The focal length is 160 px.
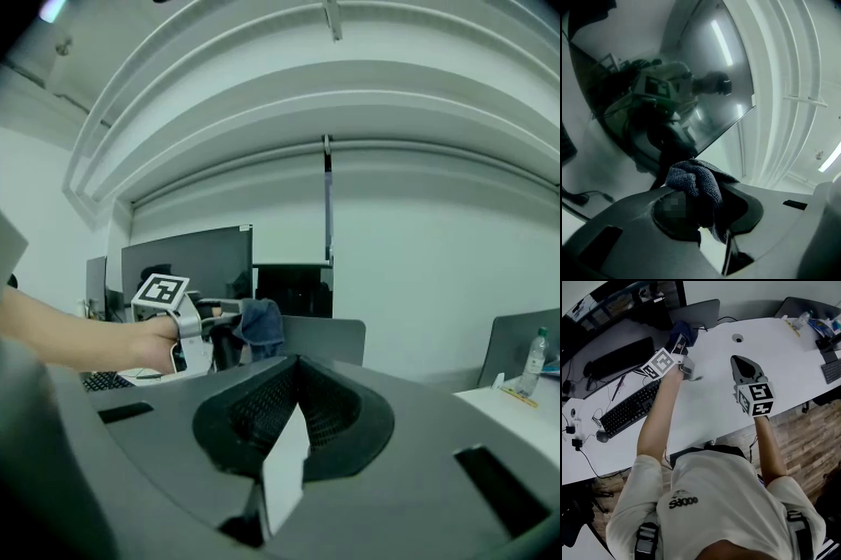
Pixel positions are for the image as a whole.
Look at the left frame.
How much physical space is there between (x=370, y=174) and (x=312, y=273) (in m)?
0.531

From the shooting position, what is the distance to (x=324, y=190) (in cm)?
67.8

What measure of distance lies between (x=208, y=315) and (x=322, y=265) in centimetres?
55.4

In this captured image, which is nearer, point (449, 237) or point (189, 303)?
point (189, 303)

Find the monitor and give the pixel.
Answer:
(186, 275)

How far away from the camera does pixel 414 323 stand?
21.29 inches

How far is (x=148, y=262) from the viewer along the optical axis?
452mm

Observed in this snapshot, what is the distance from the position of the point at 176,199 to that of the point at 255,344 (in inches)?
49.90

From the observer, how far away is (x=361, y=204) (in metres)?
0.621

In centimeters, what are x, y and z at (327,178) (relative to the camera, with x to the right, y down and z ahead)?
(21.2, -47.2, 67.3)

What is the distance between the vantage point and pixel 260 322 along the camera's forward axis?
0.848 feet

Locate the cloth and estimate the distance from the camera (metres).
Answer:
(262, 322), 0.260 metres

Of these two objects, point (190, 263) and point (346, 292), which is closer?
point (190, 263)

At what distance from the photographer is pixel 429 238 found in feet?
1.693

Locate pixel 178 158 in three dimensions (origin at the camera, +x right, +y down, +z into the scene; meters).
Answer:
(-0.624, -0.718, 0.787)

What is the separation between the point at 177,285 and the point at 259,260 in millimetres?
580

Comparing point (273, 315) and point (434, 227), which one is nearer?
point (273, 315)

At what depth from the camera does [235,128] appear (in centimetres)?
61.1

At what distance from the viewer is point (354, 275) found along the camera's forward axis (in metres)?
0.636
